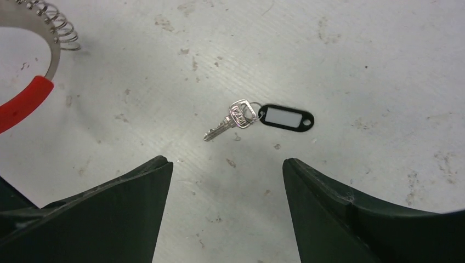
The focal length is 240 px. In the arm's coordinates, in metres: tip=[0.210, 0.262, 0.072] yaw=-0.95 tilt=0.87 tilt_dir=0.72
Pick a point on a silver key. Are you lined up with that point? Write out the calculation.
Silver key: pixel (234, 120)
Spot straight below the gripper: (236, 150)
Error right in the picture: about -0.001 m
Error up in the picture: about 0.028 m
Picture right, in the arm's axes = (cos(yaw), sin(yaw)) = (cos(-0.95), sin(-0.95)) = (0.582, -0.813)
Picture up, in the arm's axes = (-sin(yaw), cos(yaw)) = (0.813, 0.582)
Move = error right * picture right + error up * picture up = -0.001 * (0.582, -0.813) + 0.028 * (0.813, 0.582) = (0.022, 0.017) m
Target = tip + move = (0.210, 0.262) + (0.022, 0.017) = (0.232, 0.279) m
Distance to move = sqrt(0.022^2 + 0.017^2) = 0.028 m
Lined up (within 0.02 m)? 0.028 >= 0.02, so no
